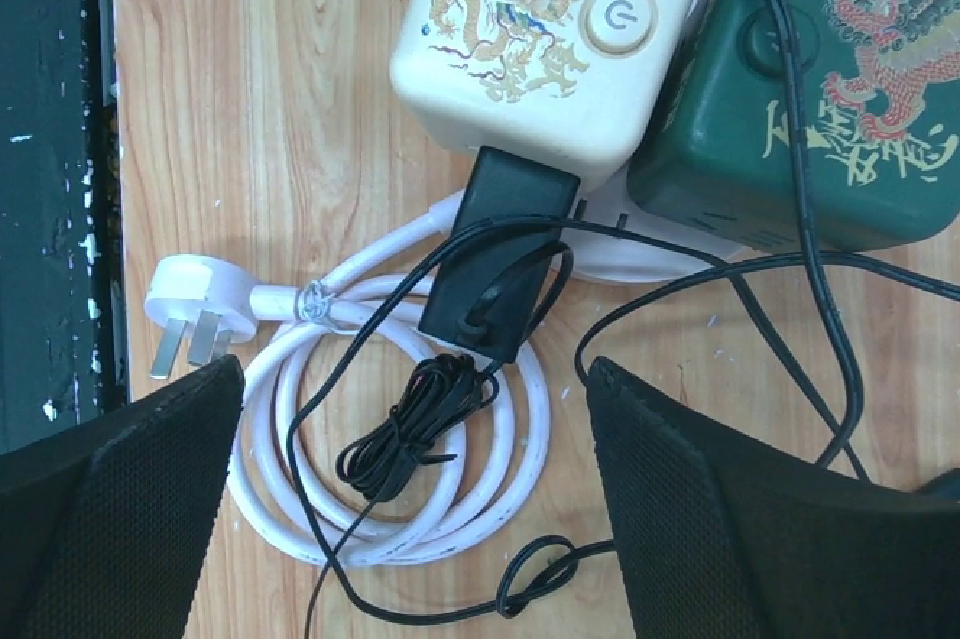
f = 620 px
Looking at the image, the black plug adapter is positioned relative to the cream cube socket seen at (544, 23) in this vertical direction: down.
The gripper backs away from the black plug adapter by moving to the left.
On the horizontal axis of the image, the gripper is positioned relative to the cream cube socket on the left.
